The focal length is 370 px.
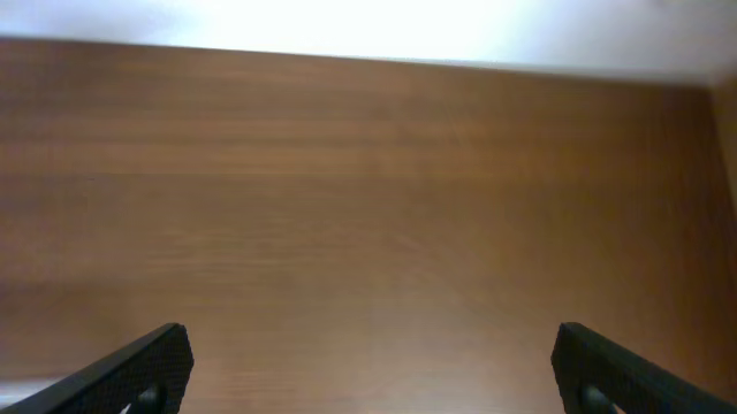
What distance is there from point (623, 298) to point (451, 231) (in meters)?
0.226

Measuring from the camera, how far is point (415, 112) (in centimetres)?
45.1

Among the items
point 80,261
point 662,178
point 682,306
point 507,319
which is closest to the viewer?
point 80,261

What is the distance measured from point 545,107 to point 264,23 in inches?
14.02

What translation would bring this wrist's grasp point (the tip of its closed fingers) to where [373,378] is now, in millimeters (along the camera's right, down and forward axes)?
(9, 143, 288)

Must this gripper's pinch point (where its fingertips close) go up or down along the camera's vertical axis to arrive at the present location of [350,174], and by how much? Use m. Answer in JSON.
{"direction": "up", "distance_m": 0.071}

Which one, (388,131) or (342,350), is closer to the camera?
(342,350)

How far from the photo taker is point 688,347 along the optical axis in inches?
17.43

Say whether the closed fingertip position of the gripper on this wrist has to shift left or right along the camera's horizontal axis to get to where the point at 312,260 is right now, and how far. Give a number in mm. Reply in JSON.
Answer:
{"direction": "left", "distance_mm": 56}

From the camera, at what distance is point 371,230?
0.414 m

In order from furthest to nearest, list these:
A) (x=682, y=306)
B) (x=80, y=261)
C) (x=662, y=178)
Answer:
(x=662, y=178) → (x=682, y=306) → (x=80, y=261)

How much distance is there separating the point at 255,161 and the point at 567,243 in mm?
377

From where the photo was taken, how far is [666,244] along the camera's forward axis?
46.7cm

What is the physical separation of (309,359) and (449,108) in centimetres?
32.9

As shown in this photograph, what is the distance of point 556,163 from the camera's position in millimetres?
466

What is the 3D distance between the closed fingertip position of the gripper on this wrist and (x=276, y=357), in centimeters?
31.5

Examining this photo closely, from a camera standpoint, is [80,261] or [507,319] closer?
[80,261]

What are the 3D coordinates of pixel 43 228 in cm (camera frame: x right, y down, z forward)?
(-31.8, 2.2, 36.5)

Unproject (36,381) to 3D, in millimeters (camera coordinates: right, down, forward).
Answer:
(-301, 161, 339)

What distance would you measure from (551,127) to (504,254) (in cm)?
18.0

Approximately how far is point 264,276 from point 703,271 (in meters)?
0.537

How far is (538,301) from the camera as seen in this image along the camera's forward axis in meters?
0.426

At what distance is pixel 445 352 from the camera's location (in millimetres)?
399

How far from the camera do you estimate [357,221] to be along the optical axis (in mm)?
414

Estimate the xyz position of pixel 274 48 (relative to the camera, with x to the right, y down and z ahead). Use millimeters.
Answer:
(-105, -183, 434)

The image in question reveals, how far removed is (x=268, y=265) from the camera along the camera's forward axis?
15.37 inches
